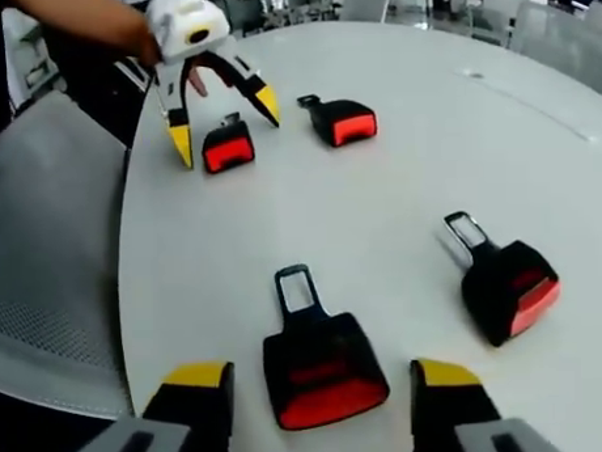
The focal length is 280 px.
Tell me which of pixel (381, 132) and pixel (153, 298) is more distant from the lens.
[A] pixel (381, 132)
[B] pixel (153, 298)
[A]

What depth would a depth sensor at the camera report for pixel (225, 170)?
[A] 26.7 cm
[B] 55.9 cm
[A]

Pixel (102, 269) or pixel (457, 258): which one is farther away from the camera?
[A] pixel (457, 258)
[B] pixel (102, 269)
[B]

Distance between pixel (102, 269) and pixel (415, 155) please
[A] 31.5 cm
[B] 84.6 cm
[C] 138.7 cm
[D] 51.6 cm
[A]

